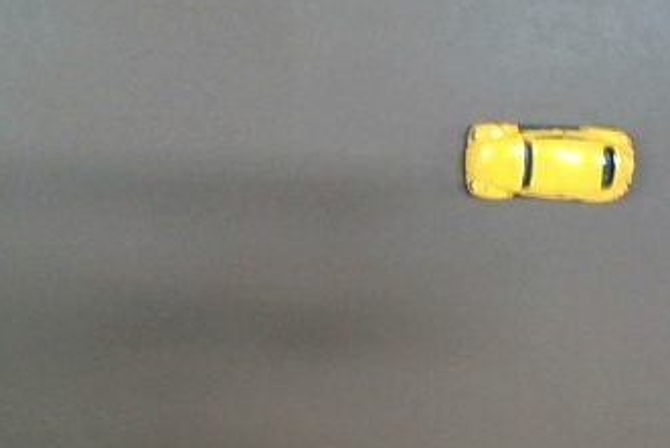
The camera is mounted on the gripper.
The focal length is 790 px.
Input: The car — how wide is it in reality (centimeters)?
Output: around 4.3 cm
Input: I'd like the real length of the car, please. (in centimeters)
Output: around 10.5 cm
